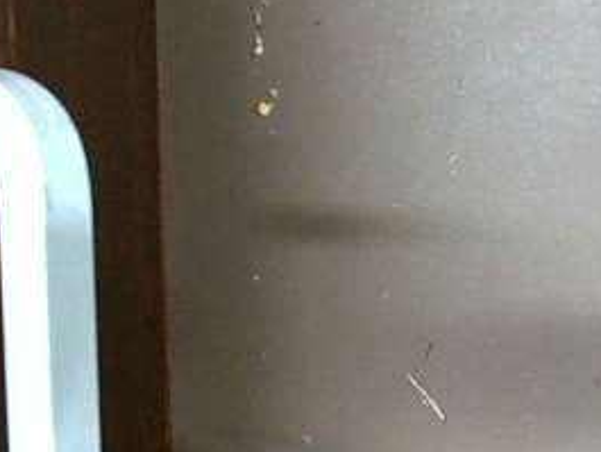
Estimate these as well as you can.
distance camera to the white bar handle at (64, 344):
125 mm.
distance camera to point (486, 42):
248 mm.
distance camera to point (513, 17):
244 mm.
